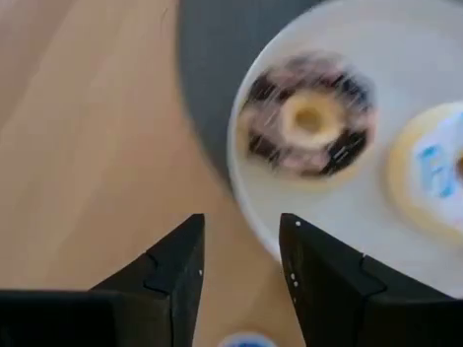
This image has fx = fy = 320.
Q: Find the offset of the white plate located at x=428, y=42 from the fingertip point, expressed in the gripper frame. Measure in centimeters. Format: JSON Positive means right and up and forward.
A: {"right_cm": 13.7, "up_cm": 6.5, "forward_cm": 12.9}
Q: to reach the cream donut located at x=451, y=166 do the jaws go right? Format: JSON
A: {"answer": true}
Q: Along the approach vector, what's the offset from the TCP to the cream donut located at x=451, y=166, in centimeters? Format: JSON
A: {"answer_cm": 8.6}
